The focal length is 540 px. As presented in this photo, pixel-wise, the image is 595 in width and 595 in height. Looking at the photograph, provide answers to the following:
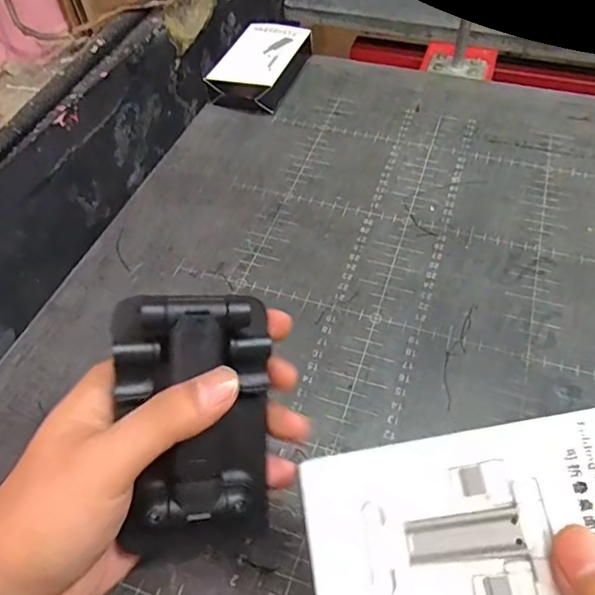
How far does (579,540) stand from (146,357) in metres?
0.164

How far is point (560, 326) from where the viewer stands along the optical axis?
0.357 m

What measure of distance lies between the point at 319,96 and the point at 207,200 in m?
0.176

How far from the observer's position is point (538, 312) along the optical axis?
36.5cm

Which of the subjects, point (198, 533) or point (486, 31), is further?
point (486, 31)

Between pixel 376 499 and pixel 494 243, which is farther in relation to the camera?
pixel 494 243

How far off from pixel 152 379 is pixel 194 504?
54 mm

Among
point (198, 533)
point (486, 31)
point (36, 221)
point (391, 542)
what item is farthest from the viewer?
point (36, 221)

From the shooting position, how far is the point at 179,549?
27.6cm

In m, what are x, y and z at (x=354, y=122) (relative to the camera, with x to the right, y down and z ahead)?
(0.054, -0.165, 0.506)

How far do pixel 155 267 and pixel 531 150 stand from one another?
1.107ft

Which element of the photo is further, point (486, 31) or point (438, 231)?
point (486, 31)

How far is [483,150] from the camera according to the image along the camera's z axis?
0.475 metres

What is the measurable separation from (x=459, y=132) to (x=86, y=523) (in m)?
0.440

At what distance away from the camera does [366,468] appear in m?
0.208

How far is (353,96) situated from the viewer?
52.9 centimetres

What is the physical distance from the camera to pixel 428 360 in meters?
0.344

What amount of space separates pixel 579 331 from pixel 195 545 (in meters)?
0.272

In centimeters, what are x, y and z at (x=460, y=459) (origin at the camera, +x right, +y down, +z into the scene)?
(5.9, 5.9, 19.3)

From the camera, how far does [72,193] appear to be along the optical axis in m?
0.793

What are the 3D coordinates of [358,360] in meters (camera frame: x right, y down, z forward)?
(0.039, 0.041, 0.347)

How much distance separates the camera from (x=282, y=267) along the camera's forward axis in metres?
0.398

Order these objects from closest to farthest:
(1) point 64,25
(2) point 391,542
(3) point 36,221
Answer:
(2) point 391,542
(3) point 36,221
(1) point 64,25
